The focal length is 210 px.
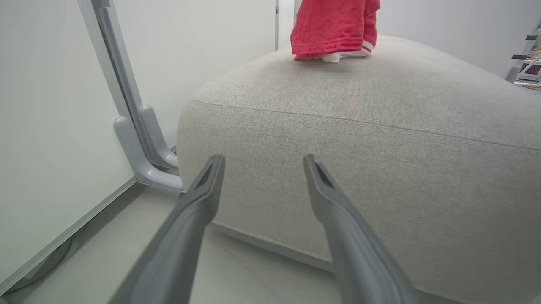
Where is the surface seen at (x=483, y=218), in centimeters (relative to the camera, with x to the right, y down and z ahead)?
(21.4, 7.5, 19.6)

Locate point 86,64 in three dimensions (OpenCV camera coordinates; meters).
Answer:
(-0.372, -0.164, 0.400)

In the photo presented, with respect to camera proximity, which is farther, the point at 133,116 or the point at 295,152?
the point at 133,116

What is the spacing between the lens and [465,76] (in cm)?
27.5

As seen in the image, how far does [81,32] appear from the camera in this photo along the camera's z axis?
38.0 cm

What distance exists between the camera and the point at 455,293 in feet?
0.814

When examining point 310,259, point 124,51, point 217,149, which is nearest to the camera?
point 217,149

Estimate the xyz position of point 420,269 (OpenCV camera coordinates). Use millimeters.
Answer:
(188, 156, 249)

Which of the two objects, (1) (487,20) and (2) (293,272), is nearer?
(2) (293,272)

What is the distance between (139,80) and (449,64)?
0.656 m

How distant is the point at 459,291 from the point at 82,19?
0.751m

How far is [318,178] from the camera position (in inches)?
3.36

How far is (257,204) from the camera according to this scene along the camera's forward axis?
30.5 cm

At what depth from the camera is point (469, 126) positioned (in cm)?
20.2

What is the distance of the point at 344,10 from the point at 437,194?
0.260 meters

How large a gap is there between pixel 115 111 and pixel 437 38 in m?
1.350

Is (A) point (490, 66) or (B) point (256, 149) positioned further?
(A) point (490, 66)

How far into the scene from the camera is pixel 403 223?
0.754 ft

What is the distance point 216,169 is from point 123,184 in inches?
22.42

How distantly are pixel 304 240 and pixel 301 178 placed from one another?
0.369ft

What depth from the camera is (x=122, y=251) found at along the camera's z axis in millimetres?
453

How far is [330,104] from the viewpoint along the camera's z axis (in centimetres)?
25.0

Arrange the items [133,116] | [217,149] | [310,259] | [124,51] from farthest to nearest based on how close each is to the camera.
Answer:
1. [133,116]
2. [124,51]
3. [310,259]
4. [217,149]
